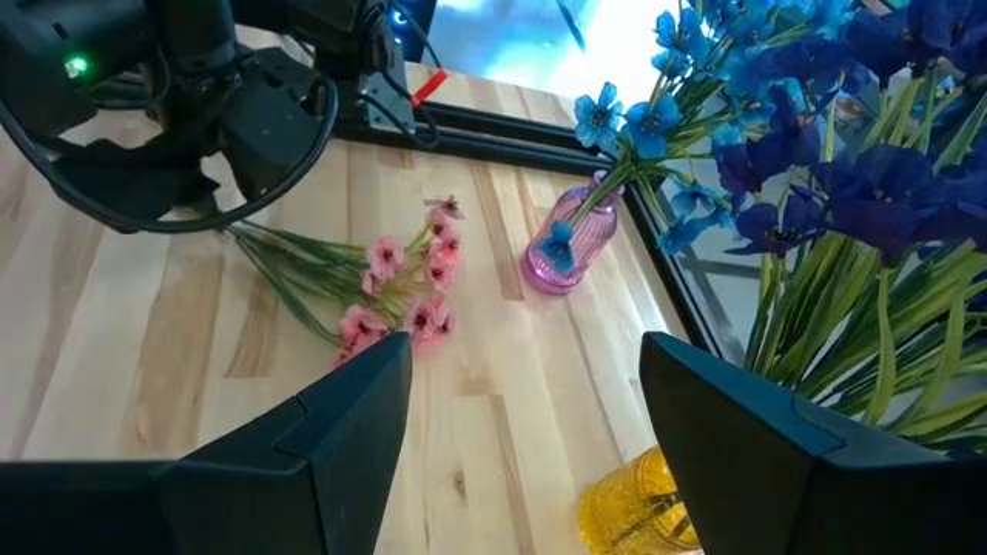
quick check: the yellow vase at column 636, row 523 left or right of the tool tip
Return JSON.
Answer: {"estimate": "right"}
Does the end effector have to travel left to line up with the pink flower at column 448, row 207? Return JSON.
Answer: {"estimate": true}
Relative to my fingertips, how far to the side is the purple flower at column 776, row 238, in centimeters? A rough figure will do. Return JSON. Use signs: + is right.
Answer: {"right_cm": 10}
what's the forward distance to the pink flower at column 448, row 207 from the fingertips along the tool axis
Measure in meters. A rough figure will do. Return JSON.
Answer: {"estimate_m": 0.40}
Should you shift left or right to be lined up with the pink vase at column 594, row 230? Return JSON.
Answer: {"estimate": "right"}
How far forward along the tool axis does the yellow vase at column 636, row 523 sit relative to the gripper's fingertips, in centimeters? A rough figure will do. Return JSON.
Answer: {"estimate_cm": 15}
